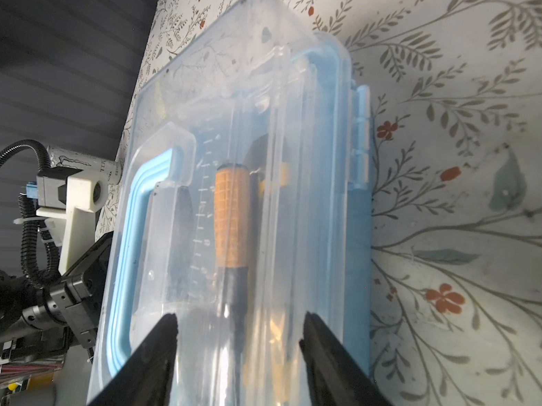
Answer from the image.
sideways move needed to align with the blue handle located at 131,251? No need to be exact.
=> left by 0.07 m
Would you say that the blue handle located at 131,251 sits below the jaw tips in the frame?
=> no
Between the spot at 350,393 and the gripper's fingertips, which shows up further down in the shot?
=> the spot at 350,393
